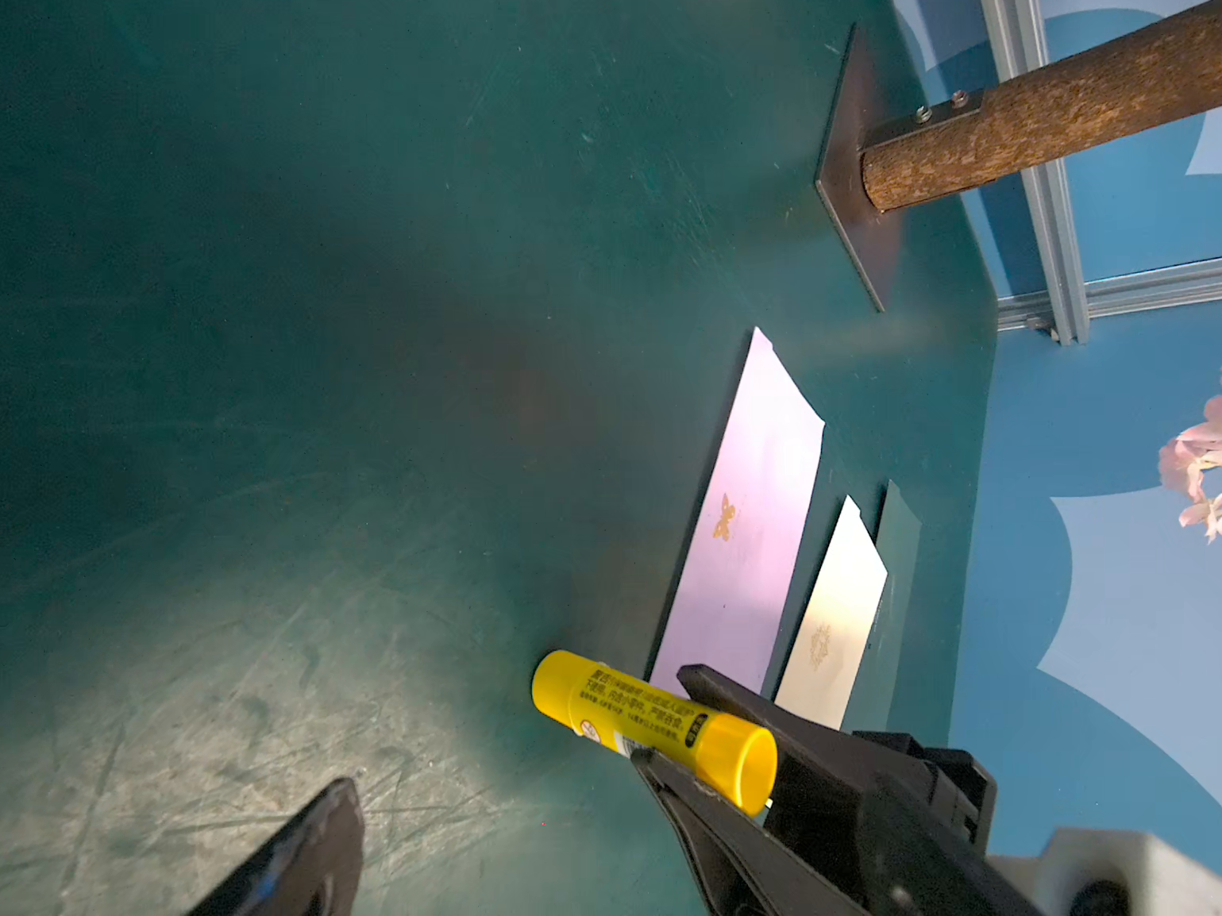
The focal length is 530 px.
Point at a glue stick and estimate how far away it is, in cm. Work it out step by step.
Position in the image: (644, 718)
Edges: (536, 667), (774, 780)
Span in the image = sqrt((774 - 536)**2 + (780 - 667)**2) = 263 px
Physical span ~ 9.6 cm
Distance from the camera = focal length * physical span / span in the image = 530 * 9.6 / 263 = 19.3 cm
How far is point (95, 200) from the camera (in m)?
0.126
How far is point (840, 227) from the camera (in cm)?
39.0
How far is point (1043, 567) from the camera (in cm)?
67.2
